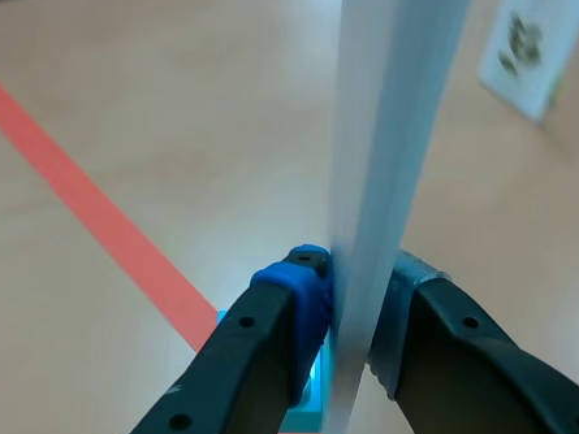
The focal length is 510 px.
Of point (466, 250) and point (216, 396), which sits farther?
point (466, 250)

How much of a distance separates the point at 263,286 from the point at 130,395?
0.13m

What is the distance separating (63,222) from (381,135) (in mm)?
248

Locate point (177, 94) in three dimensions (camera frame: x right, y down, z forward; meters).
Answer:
(-0.080, -0.088, 0.376)

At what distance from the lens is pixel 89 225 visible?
0.917 feet

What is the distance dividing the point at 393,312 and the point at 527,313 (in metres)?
0.17

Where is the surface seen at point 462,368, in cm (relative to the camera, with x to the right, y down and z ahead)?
(2.9, 2.6, 8.5)

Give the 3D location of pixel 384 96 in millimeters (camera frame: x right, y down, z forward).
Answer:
(12, -15, 63)

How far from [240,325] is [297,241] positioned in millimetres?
185

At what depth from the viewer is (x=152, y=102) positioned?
1.205 ft

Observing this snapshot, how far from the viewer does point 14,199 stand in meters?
0.29

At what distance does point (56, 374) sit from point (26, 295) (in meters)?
0.05

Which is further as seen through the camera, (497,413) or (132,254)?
(132,254)

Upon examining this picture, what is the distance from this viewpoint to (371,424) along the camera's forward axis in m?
0.20

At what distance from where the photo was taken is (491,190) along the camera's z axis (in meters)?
0.31

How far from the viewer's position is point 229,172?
0.32 metres

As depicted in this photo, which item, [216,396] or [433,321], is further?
[433,321]

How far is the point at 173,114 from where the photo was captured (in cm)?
35.8

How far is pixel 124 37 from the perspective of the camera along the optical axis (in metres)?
0.44

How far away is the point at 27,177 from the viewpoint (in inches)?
11.89

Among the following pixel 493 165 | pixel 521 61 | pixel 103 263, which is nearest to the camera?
pixel 103 263

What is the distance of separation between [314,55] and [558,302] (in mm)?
277

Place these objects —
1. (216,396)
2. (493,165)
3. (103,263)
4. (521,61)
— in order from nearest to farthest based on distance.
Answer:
1. (216,396)
2. (103,263)
3. (493,165)
4. (521,61)
